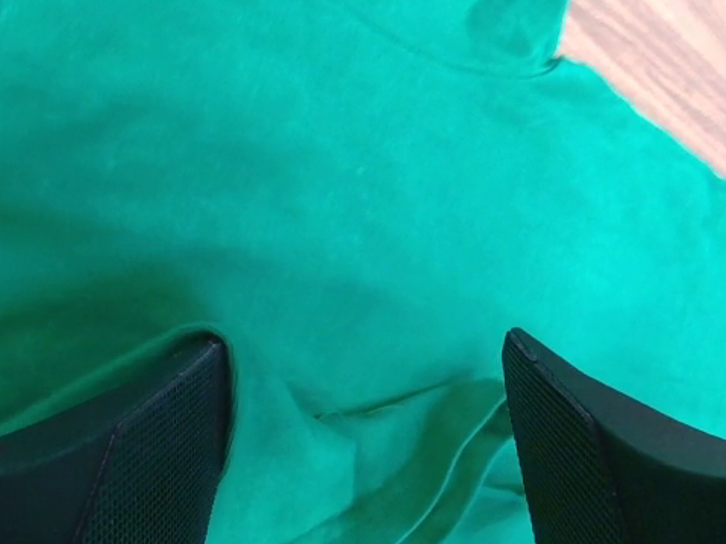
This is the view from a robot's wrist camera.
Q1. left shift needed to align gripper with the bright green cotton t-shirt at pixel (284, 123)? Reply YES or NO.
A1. YES

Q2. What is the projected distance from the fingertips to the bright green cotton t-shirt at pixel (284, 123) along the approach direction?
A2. 7.2 cm

